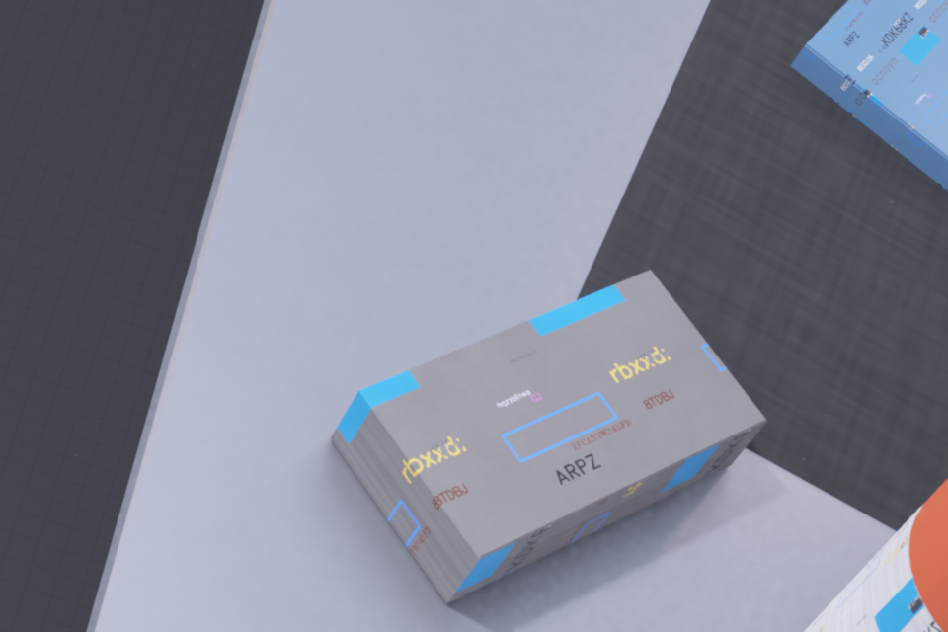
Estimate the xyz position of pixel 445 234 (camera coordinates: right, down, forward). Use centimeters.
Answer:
(-1.3, -3.6, 122.2)

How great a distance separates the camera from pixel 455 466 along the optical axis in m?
1.098

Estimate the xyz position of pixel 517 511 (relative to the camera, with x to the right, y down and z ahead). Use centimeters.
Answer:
(1.8, 7.8, 109.6)

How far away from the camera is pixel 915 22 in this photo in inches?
55.43

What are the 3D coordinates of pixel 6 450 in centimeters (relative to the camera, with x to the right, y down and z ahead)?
(-34.7, 10.0, 202.5)

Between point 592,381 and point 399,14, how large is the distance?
238 millimetres

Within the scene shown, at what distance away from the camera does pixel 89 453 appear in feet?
6.729

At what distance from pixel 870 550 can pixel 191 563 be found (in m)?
0.317

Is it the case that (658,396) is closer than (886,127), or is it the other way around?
(658,396)

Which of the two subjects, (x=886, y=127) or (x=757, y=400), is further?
(x=886, y=127)

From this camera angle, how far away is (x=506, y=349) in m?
1.144

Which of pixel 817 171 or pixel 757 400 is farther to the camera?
pixel 817 171

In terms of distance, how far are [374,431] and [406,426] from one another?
0.013 m

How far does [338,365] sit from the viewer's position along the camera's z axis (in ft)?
3.789

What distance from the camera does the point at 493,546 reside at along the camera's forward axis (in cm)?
108.1

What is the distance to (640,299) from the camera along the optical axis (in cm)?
119.0

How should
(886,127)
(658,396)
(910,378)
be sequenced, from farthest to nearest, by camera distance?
(886,127) > (910,378) > (658,396)

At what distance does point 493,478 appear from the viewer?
1101mm

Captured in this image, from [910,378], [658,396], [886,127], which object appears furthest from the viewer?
[886,127]

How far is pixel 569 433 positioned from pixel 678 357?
0.075m

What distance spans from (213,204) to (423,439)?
159mm

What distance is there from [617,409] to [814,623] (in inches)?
5.19

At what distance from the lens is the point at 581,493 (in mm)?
1114
